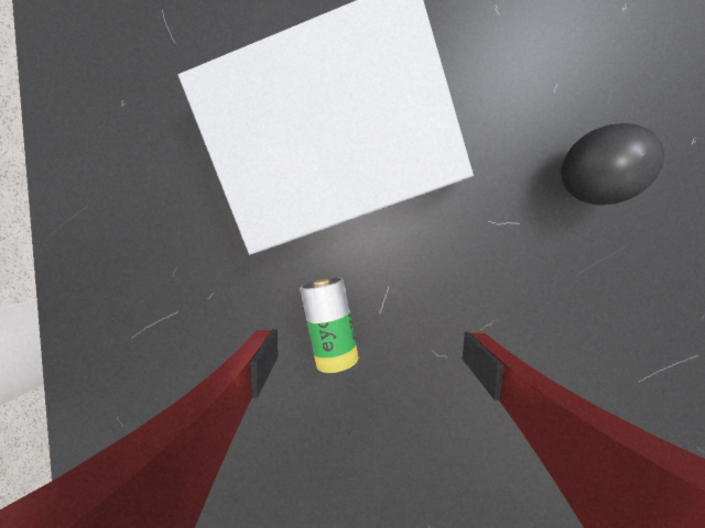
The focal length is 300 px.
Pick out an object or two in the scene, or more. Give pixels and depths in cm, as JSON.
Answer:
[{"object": "box", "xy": [328, 120], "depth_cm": 14.8}, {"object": "ball", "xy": [613, 164], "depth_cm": 13.7}, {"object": "battery", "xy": [329, 325], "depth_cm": 16.4}]

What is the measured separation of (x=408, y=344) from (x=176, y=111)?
0.201 metres

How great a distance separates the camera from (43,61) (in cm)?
17.5

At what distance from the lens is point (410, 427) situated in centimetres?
20.0

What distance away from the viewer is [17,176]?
1.005 meters

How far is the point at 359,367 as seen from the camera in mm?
195

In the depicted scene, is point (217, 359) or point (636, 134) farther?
point (217, 359)

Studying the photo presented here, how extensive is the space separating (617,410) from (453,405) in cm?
10.5

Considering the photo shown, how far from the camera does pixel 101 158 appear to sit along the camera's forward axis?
18.2 centimetres

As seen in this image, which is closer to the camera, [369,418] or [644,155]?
[644,155]

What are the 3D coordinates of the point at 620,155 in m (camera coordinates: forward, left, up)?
(0.135, -0.122, 0.050)

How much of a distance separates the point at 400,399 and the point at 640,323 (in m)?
0.157

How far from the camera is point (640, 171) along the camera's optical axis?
0.442 feet

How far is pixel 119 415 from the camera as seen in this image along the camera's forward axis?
206 mm

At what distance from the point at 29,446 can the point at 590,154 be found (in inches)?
73.54

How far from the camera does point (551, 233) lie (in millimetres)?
178

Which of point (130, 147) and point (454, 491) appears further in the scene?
point (454, 491)

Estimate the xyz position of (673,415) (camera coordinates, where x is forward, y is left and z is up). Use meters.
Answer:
(0.192, -0.207, -0.098)
